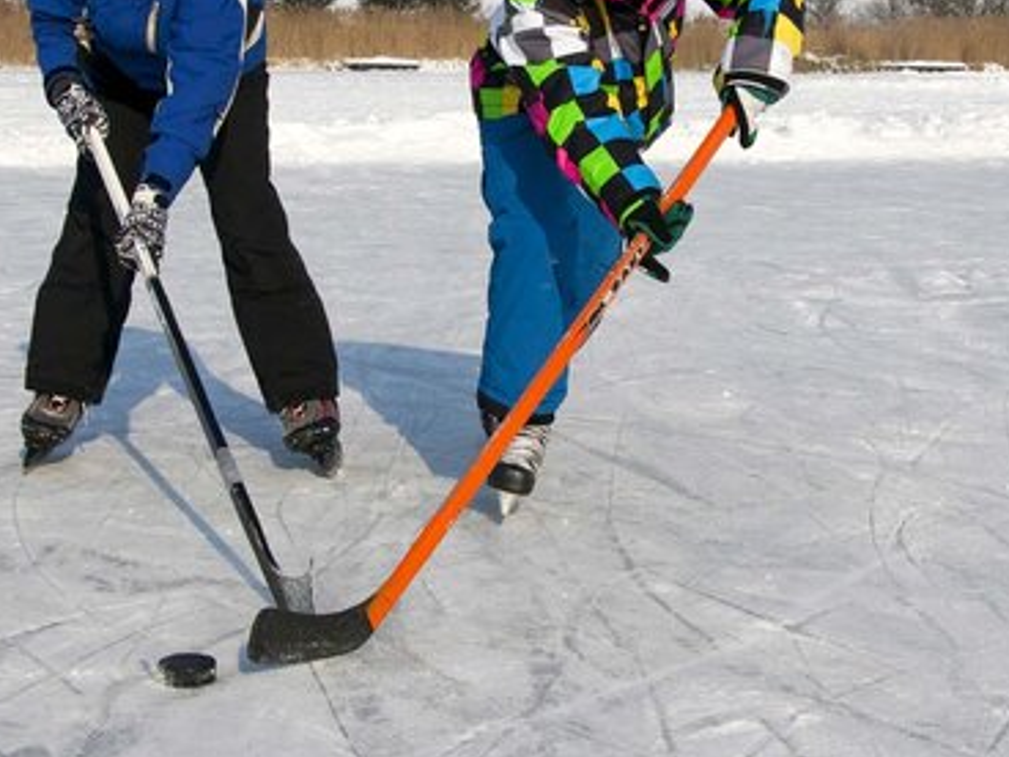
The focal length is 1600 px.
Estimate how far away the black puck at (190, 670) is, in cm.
217.6
